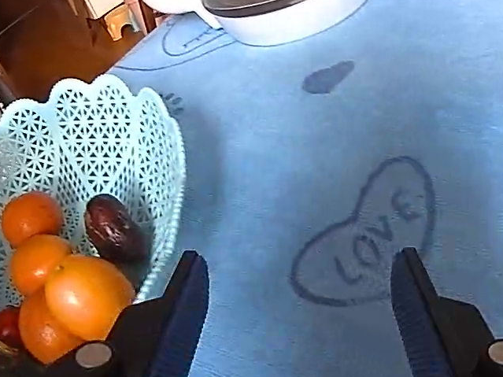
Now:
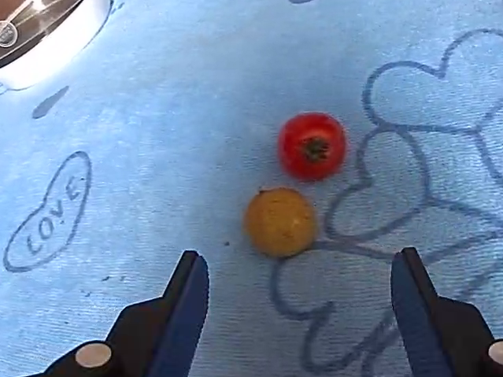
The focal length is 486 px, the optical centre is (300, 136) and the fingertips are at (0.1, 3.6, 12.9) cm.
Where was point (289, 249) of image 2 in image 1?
out of view
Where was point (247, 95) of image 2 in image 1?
out of view
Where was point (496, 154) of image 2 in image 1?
out of view
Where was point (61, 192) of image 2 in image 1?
[385, 206]
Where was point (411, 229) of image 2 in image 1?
out of view
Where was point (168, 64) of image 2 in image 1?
out of view
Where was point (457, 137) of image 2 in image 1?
out of view
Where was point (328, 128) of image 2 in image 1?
out of view
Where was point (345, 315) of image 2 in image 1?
out of view
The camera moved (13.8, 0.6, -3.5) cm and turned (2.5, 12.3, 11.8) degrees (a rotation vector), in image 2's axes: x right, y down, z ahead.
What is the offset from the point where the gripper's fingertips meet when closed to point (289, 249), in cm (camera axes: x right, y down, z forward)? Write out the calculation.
Match in image 1: out of view, so can't triangulate
Depth ~ 17.2 cm
Right of the camera = (x - centre x) * depth / focal length = (289 - 300) * 17.2 / 486 = -0.4 cm
Down from the camera = (y - centre y) * depth / focal length = (249 - 136) * 17.2 / 486 = 4.0 cm
From the fingertips = (right, down, depth) - fingertips = (-0.4, 4.0, 17.2) - (0.1, 3.6, 12.9) = (-0.5, 0.4, 4.3) cm
Between the fingers? no
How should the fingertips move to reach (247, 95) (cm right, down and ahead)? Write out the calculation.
Match in image 1: out of view, so can't triangulate
Depth ~ 25.6 cm
Right of the camera = (x - centre x) * depth / focal length = (247 - 300) * 25.6 / 486 = -2.8 cm
Down from the camera = (y - centre y) * depth / focal length = (95 - 136) * 25.6 / 486 = -2.2 cm
From the fingertips = (right, down, depth) - fingertips = (-2.8, -2.2, 25.6) - (0.1, 3.6, 12.9) = (-2.9, -5.8, 12.7) cm
Between the fingers? no
